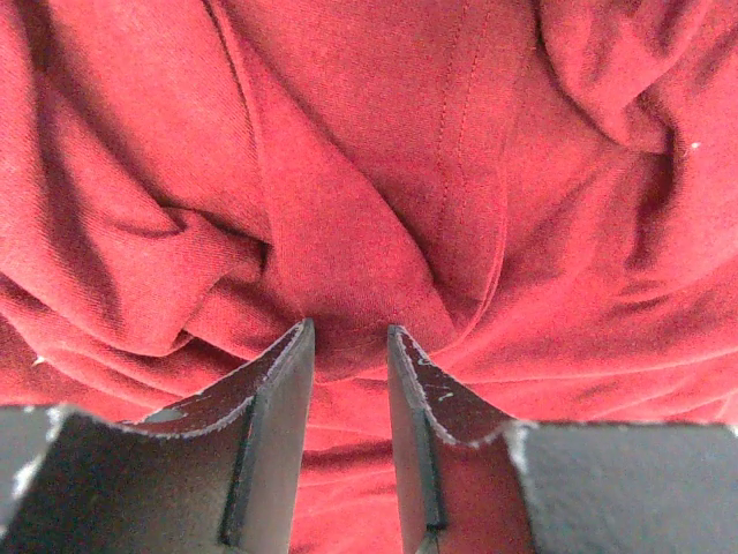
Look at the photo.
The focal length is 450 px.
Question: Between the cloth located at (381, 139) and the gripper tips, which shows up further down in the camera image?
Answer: the gripper tips

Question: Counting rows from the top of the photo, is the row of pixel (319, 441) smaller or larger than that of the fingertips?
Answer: larger

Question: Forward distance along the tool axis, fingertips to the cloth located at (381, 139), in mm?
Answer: 48

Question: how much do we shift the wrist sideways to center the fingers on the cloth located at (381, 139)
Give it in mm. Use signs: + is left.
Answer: -10

